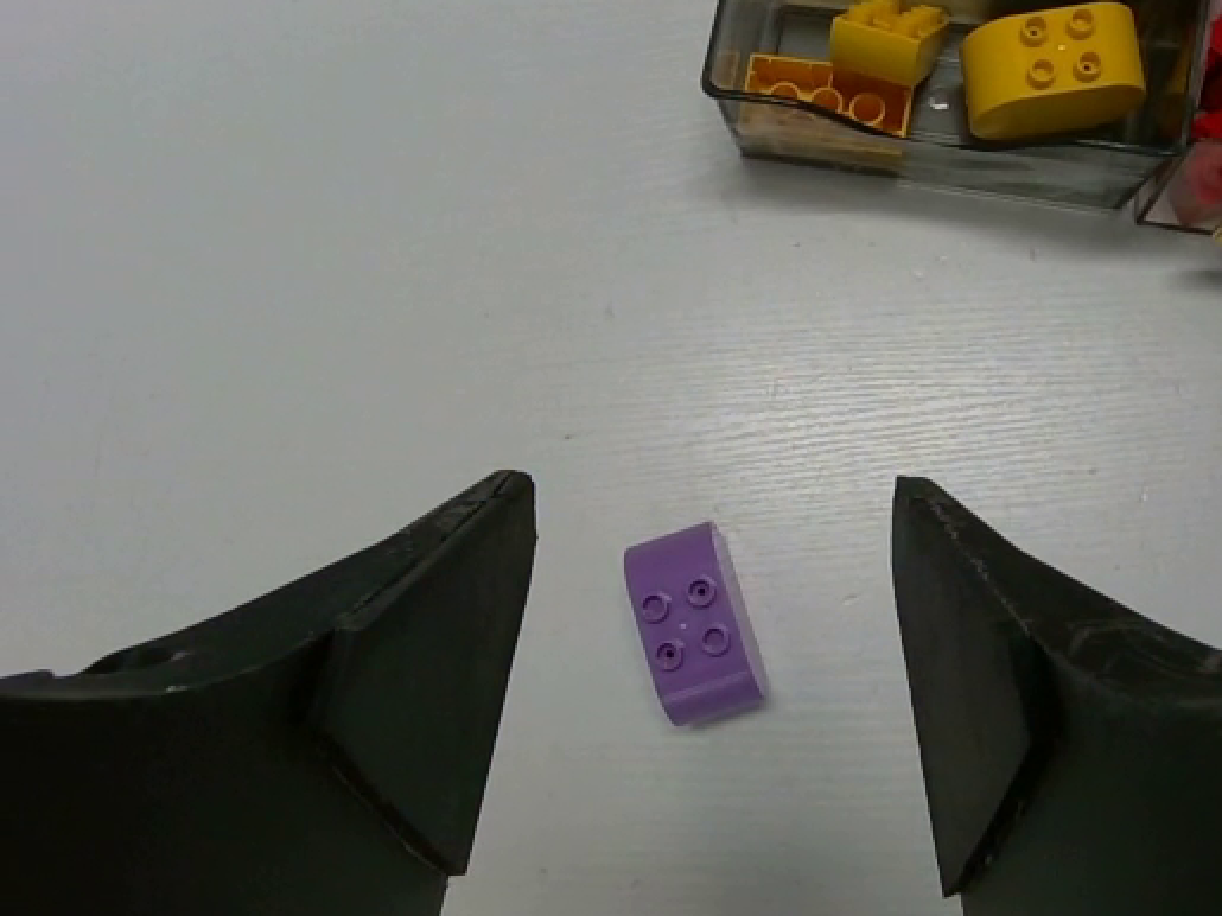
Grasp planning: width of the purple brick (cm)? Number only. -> 3
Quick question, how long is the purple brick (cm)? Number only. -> 6
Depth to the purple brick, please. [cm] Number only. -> 30
